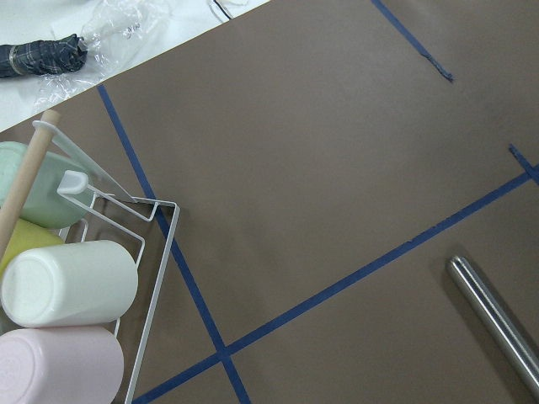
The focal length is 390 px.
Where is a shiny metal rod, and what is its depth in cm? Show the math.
Pixel: (470, 284)
Edge pixels: (490, 333), (510, 319)
Apparent size = √((510 − 490)² + (333 − 319)²) = 24 px
True size ≈ 2.6 cm
Distance = focal length × true size / apparent size = 390 × 2.6 / 24 = 42.2 cm
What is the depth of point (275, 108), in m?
0.51
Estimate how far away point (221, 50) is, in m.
0.55
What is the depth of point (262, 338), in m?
0.41
